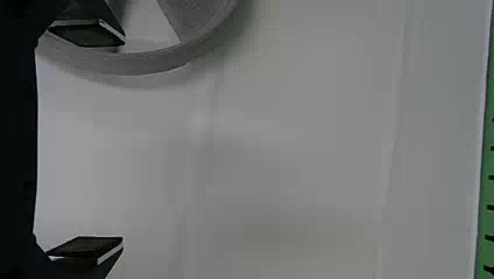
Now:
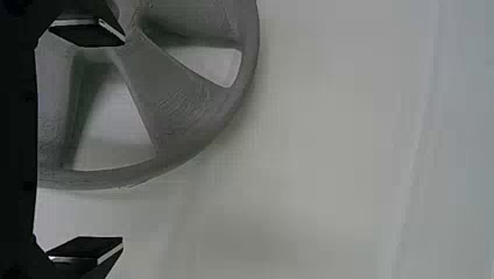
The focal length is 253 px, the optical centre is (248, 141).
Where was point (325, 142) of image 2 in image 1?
[322, 32]
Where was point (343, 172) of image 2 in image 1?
[340, 57]
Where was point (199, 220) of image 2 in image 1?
[227, 103]
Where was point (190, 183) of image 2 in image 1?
[214, 73]
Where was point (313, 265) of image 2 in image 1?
[326, 136]
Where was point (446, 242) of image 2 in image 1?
[436, 111]
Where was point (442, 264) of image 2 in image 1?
[434, 130]
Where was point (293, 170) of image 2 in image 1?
[297, 57]
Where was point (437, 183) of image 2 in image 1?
[423, 61]
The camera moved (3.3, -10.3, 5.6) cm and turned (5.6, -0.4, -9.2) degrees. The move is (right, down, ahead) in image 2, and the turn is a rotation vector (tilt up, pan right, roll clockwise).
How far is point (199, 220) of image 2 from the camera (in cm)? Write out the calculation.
Same point in image 1: (227, 103)
Lens distortion: small
With the camera's turn undone = (227, 103) rotated by (-5.6, 0.4, 9.2) degrees = (233, 125)
Shift in y = 125 - 220 = -95 px
Pixels from centre = 125 - 141 = -16 px
Depth = (focal length · move down - pixels from centre · move ahead) / shift = (253 · (-10.3) - (-16) · 5.6) / (-95) = (-2605.9 - (-89.6)) / (-95) = -2516.3 / (-95) = 26.5 cm
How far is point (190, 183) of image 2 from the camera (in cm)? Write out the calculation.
Same point in image 1: (214, 73)
Lens distortion: small
With the camera's turn undone = (214, 73) rotated by (-5.6, 0.4, 9.2) degrees = (226, 95)
Shift in y = 95 - 183 = -88 px
Pixels from centre = 95 - 141 = -46 px
Depth = (focal length · move down - pixels from centre · move ahead) / shift = (253 · (-10.3) - (-46) · 5.6) / (-88) = (-2605.9 - (-257.6)) / (-88) = -2348.3 / (-88) = 26.7 cm
